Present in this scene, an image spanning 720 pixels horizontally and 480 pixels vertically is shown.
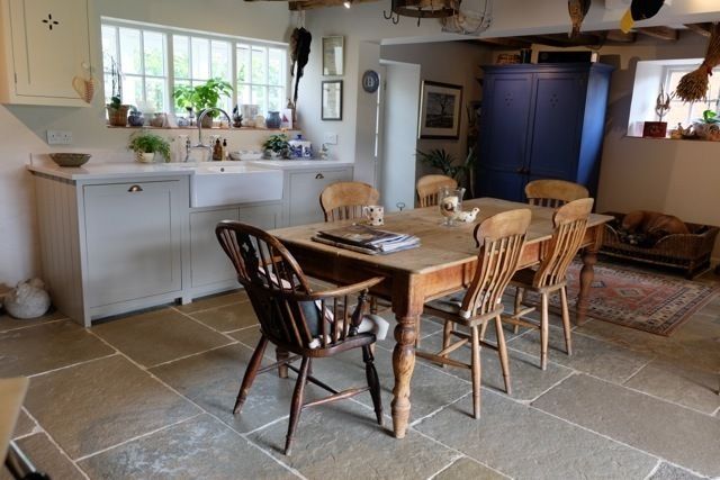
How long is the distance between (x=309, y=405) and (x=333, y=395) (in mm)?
245

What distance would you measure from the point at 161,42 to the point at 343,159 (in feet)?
5.77

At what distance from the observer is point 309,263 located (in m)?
2.62

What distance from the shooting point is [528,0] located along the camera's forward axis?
156 inches

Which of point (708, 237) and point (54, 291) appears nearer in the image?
point (54, 291)

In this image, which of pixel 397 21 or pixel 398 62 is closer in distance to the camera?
pixel 397 21

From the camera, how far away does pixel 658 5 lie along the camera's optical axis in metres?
3.26

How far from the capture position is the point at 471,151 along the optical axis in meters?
6.68

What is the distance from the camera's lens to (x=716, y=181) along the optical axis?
5527 millimetres

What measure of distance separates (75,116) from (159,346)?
1794 millimetres

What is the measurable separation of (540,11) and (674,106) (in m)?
2.88

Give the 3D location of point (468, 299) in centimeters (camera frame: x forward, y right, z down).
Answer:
(253, 47, 26)

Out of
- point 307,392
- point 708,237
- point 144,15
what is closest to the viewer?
point 307,392

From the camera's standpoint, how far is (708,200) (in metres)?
5.61

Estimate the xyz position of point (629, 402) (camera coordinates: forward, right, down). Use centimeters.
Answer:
(281, 130, 79)

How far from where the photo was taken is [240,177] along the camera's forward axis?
4.15 meters

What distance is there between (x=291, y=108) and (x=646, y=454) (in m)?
4.10

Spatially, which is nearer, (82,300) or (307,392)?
(307,392)

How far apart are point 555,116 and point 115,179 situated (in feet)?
14.0

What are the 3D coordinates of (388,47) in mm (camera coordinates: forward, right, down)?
(6027, 298, -1996)

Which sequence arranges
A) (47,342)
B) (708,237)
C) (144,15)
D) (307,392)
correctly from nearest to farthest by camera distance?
(307,392)
(47,342)
(144,15)
(708,237)

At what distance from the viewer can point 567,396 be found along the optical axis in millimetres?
2854

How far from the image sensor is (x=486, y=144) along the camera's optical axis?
6.45m
